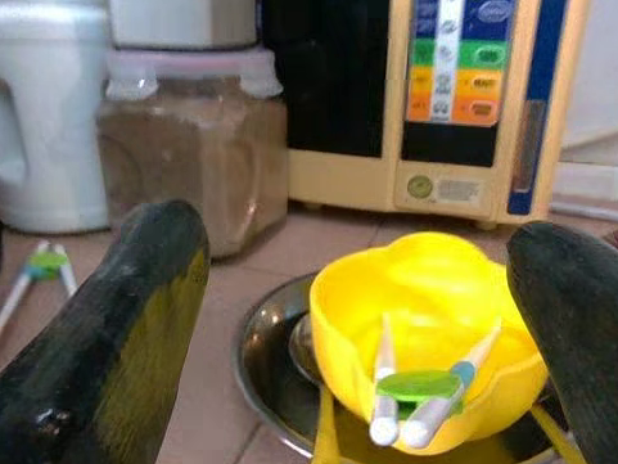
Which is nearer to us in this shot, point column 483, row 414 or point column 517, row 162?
point column 483, row 414
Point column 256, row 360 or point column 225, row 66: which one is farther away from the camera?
point column 225, row 66
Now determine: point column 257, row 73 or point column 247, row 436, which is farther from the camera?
point column 257, row 73
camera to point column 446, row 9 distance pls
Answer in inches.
14.0
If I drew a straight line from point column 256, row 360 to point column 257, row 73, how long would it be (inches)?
7.9
